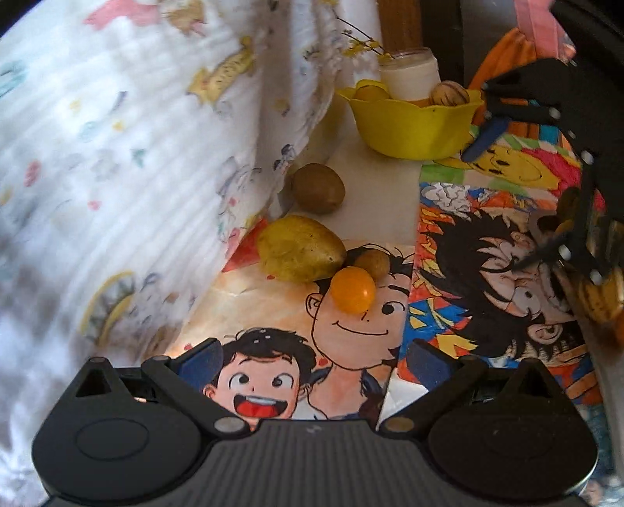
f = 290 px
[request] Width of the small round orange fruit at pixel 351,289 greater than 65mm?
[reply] no
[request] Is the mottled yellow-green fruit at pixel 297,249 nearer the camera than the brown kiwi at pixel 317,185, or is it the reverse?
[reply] the mottled yellow-green fruit
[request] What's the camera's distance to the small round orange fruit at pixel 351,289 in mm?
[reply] around 199mm
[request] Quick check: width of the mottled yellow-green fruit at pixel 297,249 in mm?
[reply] around 63mm
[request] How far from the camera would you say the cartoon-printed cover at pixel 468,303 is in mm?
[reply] around 200mm
